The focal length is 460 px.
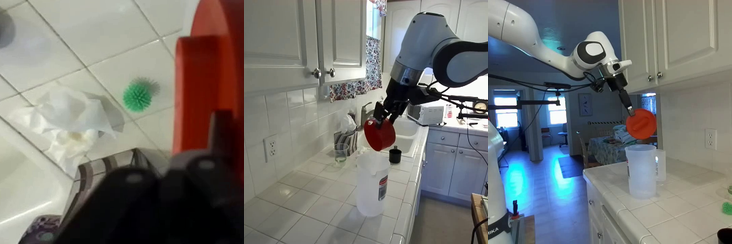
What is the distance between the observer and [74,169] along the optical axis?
75.9cm

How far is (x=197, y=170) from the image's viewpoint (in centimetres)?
12.0

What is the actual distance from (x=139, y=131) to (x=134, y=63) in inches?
5.13

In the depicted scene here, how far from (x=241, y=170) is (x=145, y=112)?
0.52m

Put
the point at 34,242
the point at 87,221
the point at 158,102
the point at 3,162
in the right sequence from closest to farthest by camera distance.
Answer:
1. the point at 87,221
2. the point at 158,102
3. the point at 34,242
4. the point at 3,162

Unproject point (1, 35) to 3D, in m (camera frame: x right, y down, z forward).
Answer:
(-0.144, -0.108, 0.611)

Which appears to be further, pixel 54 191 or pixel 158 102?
pixel 54 191

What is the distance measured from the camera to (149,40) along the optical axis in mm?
575

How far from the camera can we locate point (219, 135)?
0.14 metres

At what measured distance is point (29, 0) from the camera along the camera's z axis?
56.5cm

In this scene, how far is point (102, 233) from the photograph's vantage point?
0.10 meters

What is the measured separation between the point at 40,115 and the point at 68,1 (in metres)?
0.17

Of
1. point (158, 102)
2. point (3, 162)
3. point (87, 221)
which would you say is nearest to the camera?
point (87, 221)

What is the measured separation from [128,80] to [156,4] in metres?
0.13

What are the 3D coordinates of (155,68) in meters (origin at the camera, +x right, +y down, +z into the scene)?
(0.043, -0.070, 0.605)

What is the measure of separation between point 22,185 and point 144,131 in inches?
14.62

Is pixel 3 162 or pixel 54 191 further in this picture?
pixel 3 162

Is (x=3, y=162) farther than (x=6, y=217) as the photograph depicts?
Yes

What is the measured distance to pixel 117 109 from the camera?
2.210 feet

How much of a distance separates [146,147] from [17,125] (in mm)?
190

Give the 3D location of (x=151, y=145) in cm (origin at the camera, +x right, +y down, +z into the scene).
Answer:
(4.5, 3.6, 71.9)

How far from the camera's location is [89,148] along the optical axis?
706 mm

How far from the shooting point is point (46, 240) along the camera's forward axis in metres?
0.86
